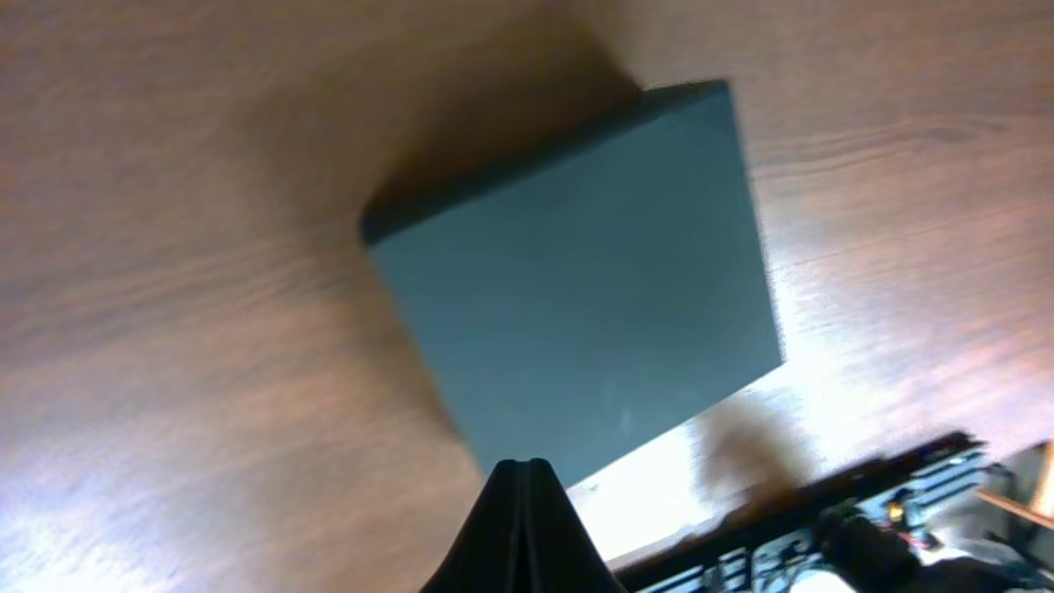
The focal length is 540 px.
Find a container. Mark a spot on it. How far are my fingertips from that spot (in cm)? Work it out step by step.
Where the fingertips would meet: pixel (523, 487), depth: about 9.5 cm
Container: pixel (587, 282), depth: about 27.9 cm
Forward = object depth - fingertip depth = 27.9 - 9.5 = 18.4 cm
Right of the fingertips: about 3.1 cm
Down from the fingertips: about -4.2 cm
Total distance = sqrt(forward^2 + right^2 + down^2) = sqrt(18.4^2 + 3.1^2 + (-4.2)^2) = 19.1 cm
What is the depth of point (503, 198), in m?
0.253
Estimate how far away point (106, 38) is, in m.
0.255
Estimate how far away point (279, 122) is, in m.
0.288
